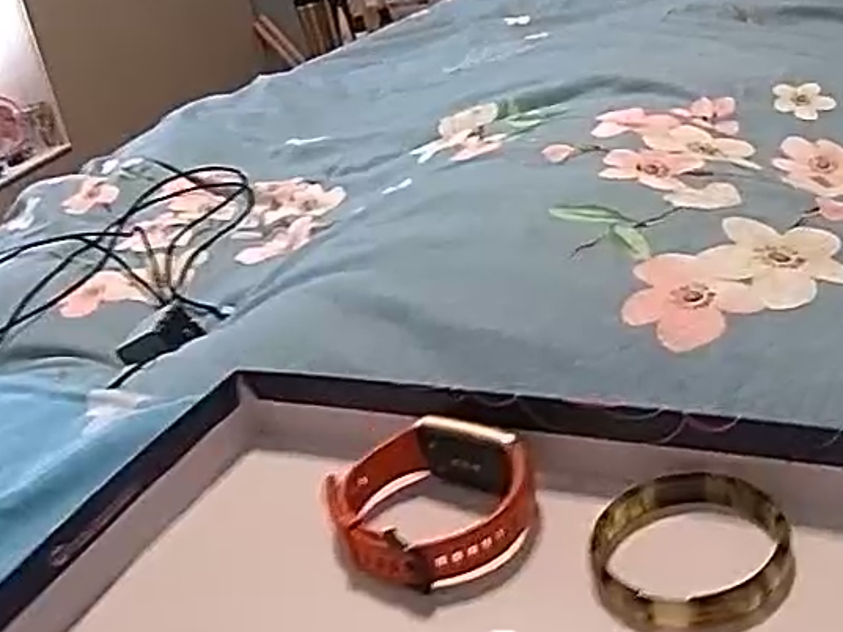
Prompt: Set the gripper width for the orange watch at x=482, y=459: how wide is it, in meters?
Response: Looks like 0.066m.

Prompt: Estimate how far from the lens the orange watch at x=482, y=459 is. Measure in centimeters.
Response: Estimated at 32.5cm.

